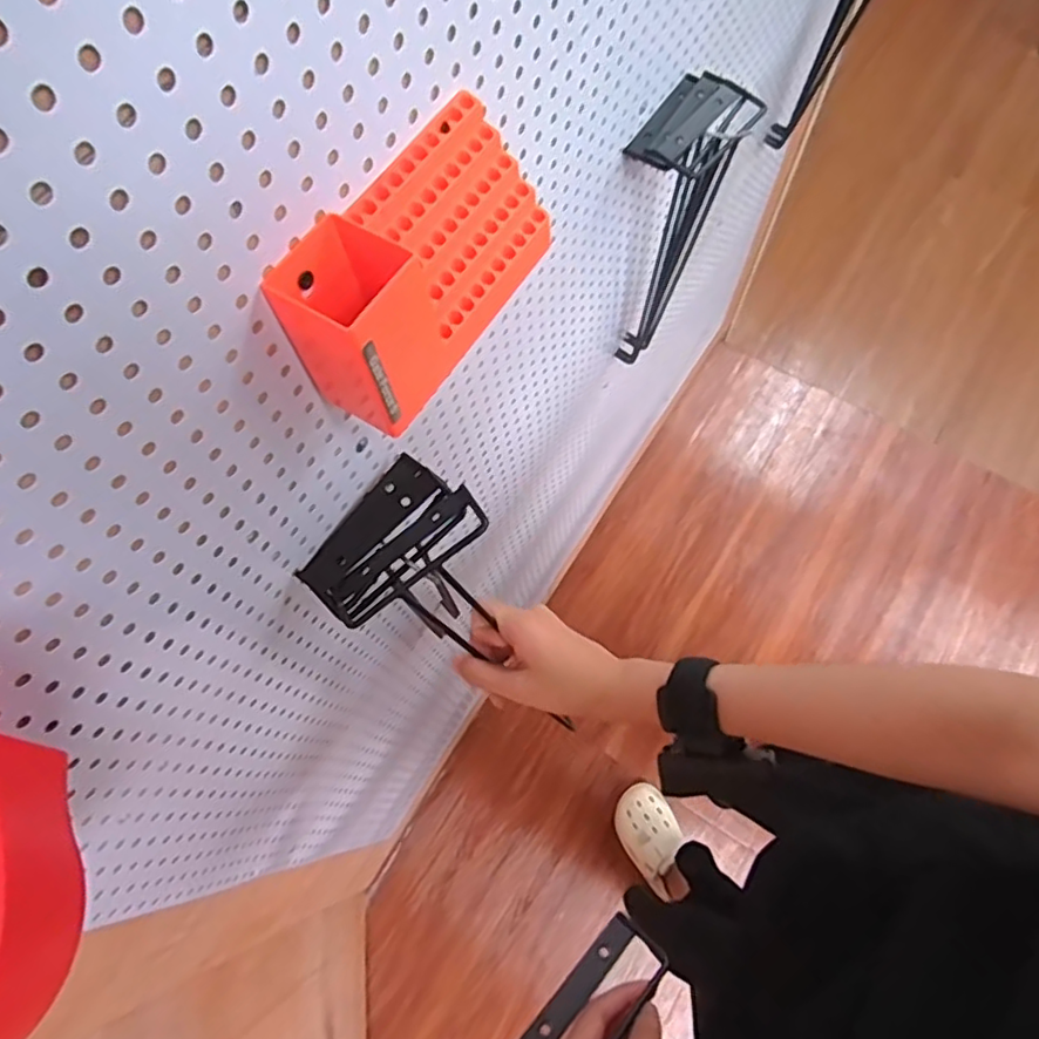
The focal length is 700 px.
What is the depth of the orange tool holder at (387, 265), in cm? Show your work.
Edge pixels: (308, 377), (518, 167)
Physical size ≈ 13.6 cm
Apparent size = sqrt((518 - 308)^2 + (377 - 167)^2) = 297 px
Depth = focal length * physical size / apparent size = 700 * 13.6 / 297 = 32.1 cm
